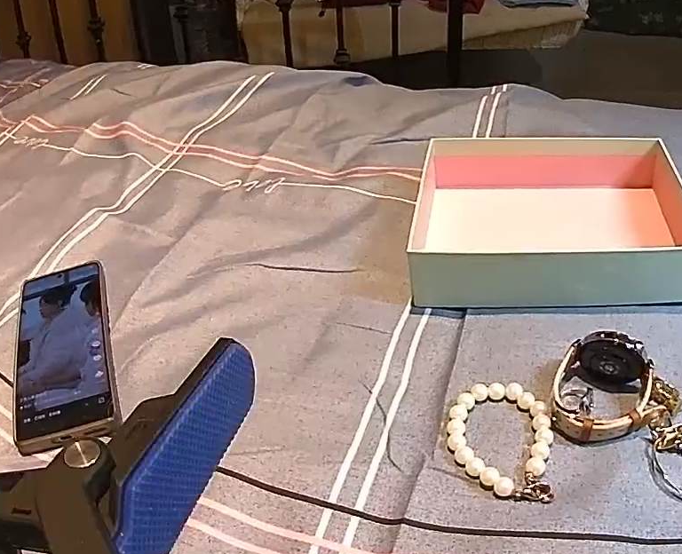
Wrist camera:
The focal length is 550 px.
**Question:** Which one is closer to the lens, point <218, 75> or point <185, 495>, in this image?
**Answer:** point <185, 495>

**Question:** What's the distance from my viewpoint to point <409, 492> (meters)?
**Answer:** roughly 0.26 m

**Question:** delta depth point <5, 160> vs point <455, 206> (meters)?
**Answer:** roughly 0.15 m

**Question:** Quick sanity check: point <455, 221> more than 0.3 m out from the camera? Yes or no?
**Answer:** yes

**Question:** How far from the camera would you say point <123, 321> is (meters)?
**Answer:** roughly 0.38 m

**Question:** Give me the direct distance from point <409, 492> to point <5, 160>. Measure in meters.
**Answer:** roughly 0.62 m

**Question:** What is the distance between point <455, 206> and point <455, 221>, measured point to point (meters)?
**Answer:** roughly 0.02 m

